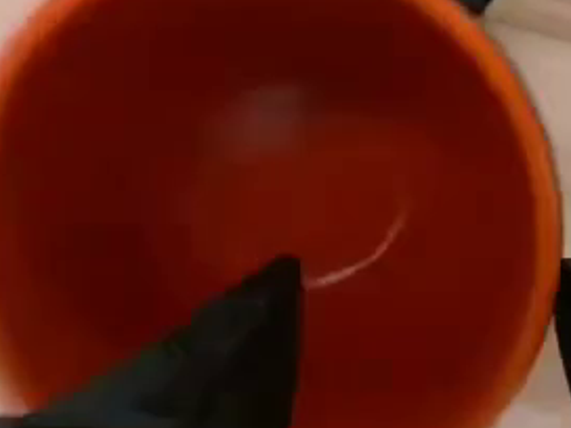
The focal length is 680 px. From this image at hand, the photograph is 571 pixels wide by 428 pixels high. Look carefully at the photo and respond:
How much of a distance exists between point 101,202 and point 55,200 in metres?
0.010

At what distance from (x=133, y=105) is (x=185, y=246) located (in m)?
0.033

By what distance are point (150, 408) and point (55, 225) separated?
0.053 meters

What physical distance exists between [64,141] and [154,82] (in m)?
0.017

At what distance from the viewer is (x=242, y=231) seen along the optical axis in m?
0.140

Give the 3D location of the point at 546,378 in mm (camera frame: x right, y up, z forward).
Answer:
(78, -49, 199)

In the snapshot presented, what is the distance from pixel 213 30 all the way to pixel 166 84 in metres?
0.014

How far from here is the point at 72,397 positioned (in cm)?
6.7

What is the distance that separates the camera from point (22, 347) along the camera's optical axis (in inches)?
3.89

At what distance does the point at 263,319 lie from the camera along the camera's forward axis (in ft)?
0.268

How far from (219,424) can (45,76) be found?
5.3 cm

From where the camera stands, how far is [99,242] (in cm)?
11.8

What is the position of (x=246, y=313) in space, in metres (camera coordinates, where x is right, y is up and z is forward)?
(-0.004, -0.012, 0.084)

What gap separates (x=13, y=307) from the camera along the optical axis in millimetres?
99

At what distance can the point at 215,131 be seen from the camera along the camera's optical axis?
0.132 m

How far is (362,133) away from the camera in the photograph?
13.5cm

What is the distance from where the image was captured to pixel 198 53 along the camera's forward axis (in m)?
0.112

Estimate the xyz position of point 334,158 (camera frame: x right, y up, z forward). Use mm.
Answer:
(10, 11, 138)
